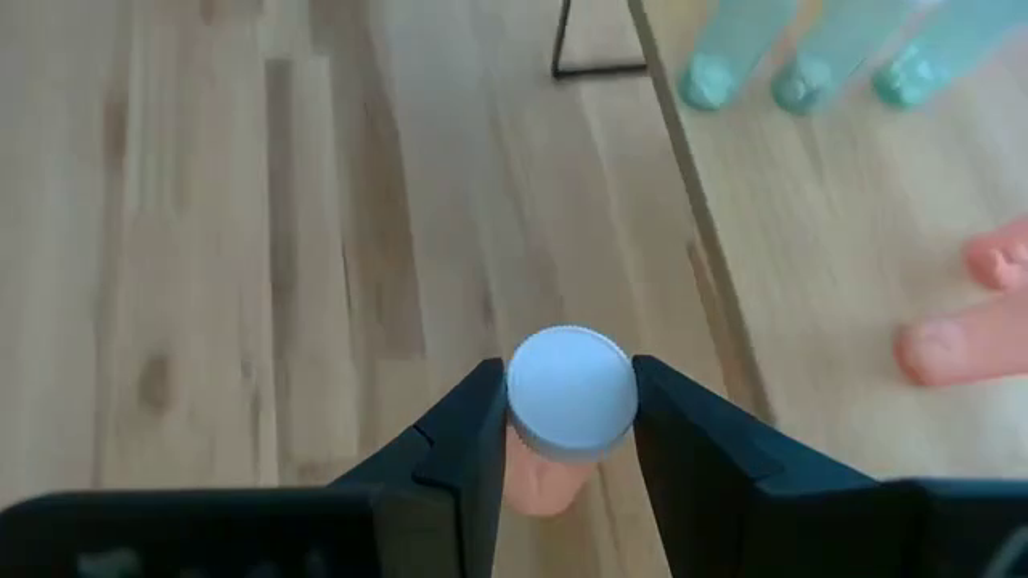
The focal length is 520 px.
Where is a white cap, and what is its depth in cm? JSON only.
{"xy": [572, 395], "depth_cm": 10.1}
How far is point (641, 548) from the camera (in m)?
0.293
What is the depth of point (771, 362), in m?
0.178
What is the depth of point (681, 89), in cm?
20.8
